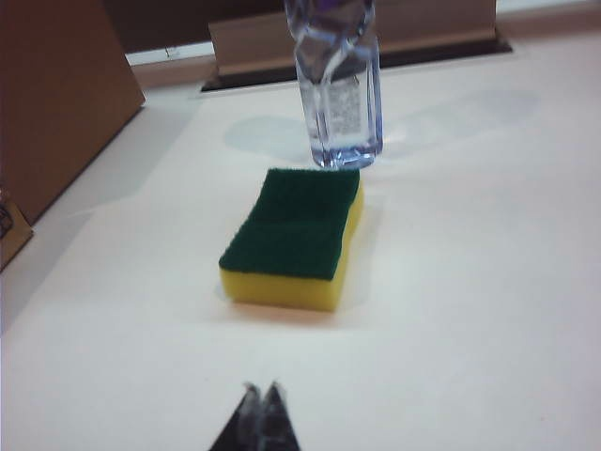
Which one is closer up, the spot at (119, 377) or the spot at (280, 117)?
=> spot at (119, 377)
What's the distance to the spot at (523, 261) from the camera position, in millimetres? Number only.
=> 250
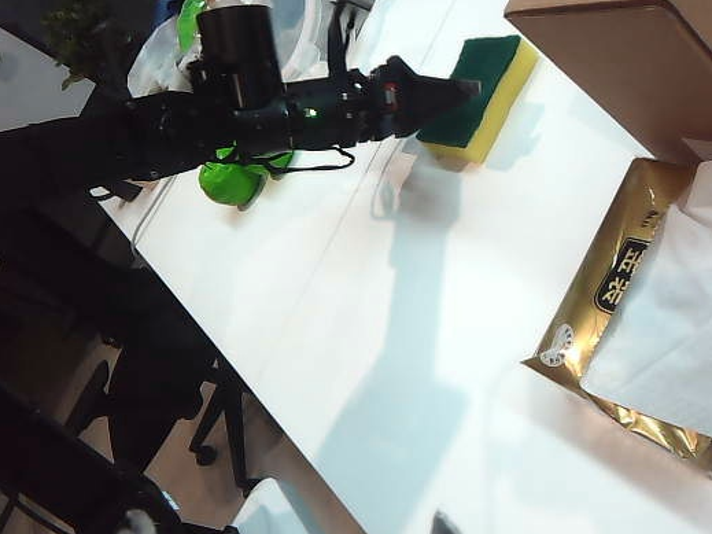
Which one is closer up, the spot at (198, 190) or the spot at (2, 45)?
=> spot at (198, 190)
What's the distance to the spot at (498, 103) from the camera position, in millimetres? Number only.
=> 523
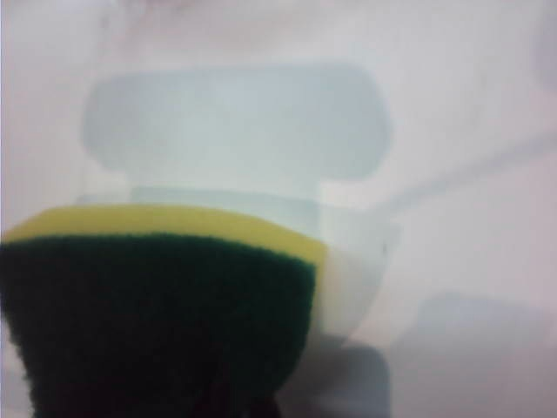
What's the distance to the spot at (399, 363) from the camera position, in millimetres? Number only.
=> 82
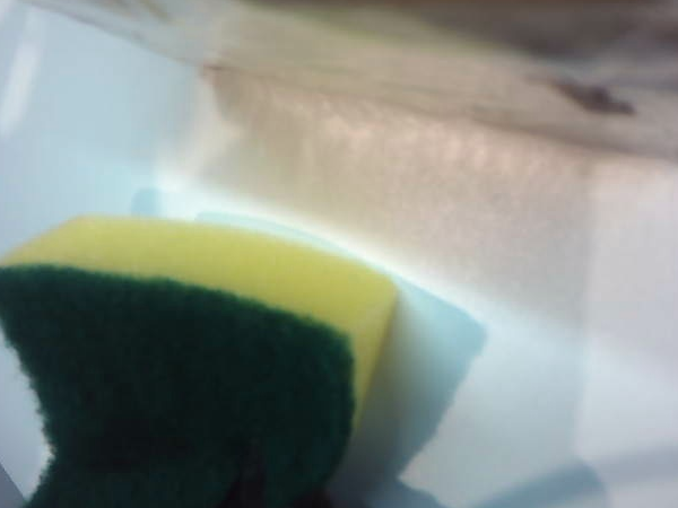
What's the distance to the spot at (342, 133) from the camera position, in millimetres? Number only.
=> 75
